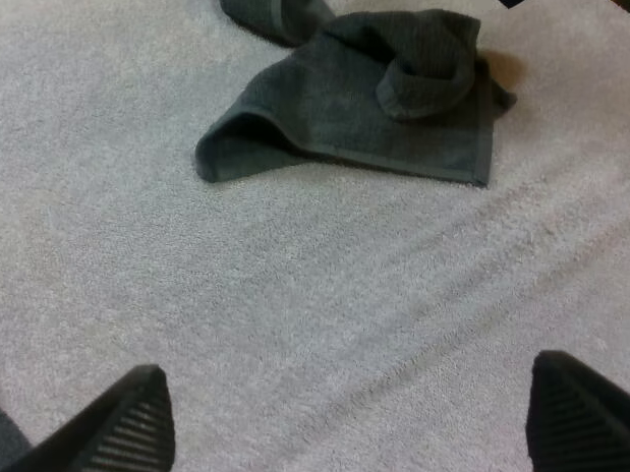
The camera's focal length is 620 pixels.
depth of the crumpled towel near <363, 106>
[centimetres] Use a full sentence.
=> From where the picture was taken, the crumpled towel near <363, 106> is about 50.0 centimetres away.
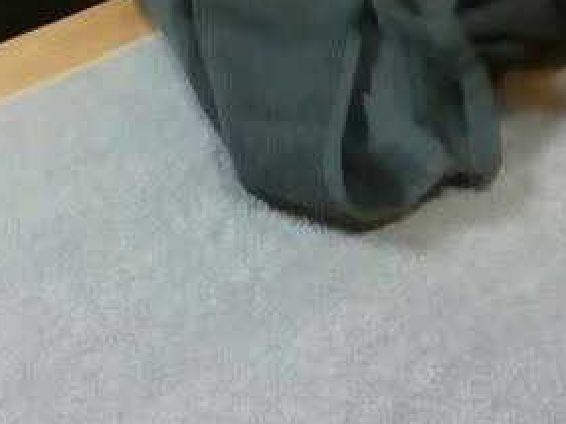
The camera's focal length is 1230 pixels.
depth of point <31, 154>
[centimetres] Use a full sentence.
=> From where the picture was taken, point <31, 154> is about 65.6 centimetres away.
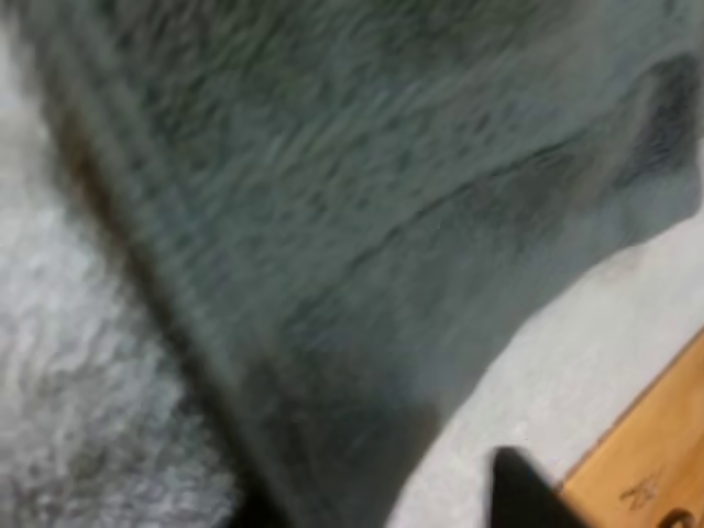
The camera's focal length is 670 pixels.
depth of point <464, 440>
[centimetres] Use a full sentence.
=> From where the picture was taken, point <464, 440> is about 15.5 centimetres away.
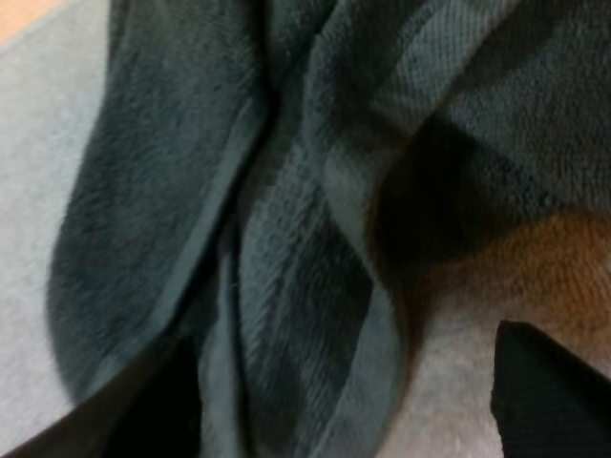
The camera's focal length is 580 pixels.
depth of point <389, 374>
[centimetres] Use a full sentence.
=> From where the picture was taken, point <389, 374> is about 18.9 centimetres away.
